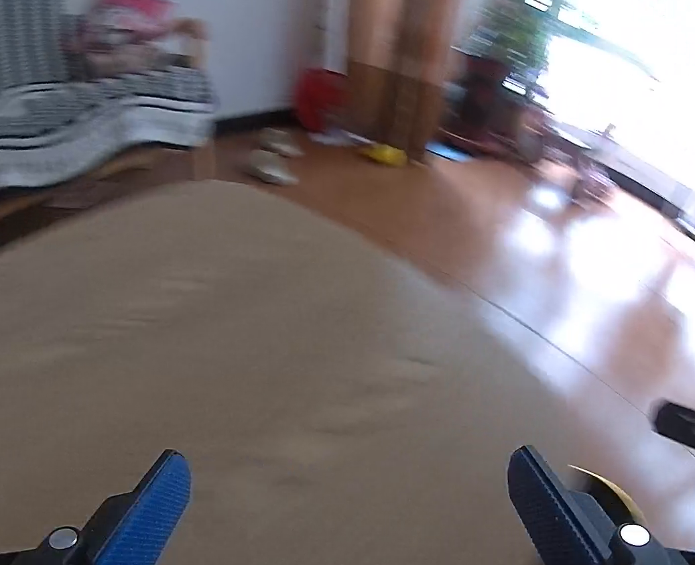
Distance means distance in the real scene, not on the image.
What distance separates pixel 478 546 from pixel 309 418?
0.409 feet

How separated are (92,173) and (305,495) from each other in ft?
3.39

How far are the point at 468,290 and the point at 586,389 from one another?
0.43m

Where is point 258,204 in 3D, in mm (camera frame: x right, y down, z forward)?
(-99, -89, 448)

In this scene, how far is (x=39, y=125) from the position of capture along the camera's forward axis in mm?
739

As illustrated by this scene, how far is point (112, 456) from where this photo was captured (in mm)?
193

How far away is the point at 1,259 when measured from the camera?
0.33 meters

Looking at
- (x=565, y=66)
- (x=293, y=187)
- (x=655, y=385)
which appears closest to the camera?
(x=655, y=385)

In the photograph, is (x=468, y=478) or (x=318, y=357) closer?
(x=468, y=478)

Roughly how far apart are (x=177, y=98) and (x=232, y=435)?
1.05 metres

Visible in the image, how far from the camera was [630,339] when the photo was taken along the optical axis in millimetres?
1092

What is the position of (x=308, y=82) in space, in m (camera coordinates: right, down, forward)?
(-0.213, -1.133, 2.125)

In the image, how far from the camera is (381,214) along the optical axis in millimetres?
1458

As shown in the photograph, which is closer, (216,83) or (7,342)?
(7,342)

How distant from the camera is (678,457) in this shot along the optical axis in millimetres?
730

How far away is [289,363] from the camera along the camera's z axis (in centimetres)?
27.0

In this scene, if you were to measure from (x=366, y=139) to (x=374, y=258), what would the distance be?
6.109ft

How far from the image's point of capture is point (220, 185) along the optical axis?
0.48m

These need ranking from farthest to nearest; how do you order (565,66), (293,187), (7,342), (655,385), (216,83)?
1. (565,66)
2. (216,83)
3. (293,187)
4. (655,385)
5. (7,342)

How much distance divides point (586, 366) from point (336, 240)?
89.3cm

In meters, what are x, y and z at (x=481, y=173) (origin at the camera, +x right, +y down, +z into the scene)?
(0.690, -0.579, 2.020)

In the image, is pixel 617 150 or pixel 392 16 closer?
pixel 392 16

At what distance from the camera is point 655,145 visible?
2.26 m
